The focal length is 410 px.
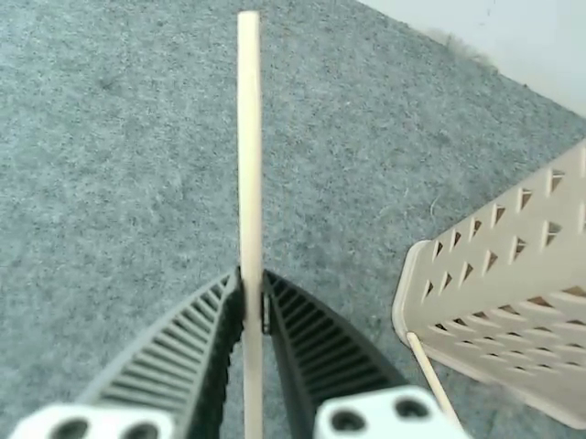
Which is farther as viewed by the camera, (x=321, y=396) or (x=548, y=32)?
(x=548, y=32)

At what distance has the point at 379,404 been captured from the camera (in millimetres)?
75

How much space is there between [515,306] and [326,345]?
0.323ft

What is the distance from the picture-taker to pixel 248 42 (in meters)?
0.111

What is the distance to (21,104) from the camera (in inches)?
9.85

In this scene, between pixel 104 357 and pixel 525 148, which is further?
pixel 525 148

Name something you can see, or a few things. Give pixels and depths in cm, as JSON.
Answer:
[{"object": "basket", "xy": [513, 275], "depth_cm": 15.8}, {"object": "grey carpet", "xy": [111, 137], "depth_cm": 25.2}, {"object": "single chopstick", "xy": [248, 137], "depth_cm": 11.8}]

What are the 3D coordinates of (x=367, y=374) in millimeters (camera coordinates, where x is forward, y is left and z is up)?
(87, -16, -32)

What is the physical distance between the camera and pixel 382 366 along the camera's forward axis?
0.088m

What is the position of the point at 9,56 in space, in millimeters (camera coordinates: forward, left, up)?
(265, 182, 107)

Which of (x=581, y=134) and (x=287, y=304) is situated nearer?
(x=287, y=304)

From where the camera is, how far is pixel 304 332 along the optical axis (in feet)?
0.336

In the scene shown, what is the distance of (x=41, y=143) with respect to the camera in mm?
241

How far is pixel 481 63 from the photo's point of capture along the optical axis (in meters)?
0.374

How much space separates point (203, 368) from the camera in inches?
3.52

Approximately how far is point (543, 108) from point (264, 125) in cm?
25.1

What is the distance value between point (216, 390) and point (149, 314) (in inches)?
4.92

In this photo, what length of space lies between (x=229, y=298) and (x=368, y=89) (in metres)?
0.253
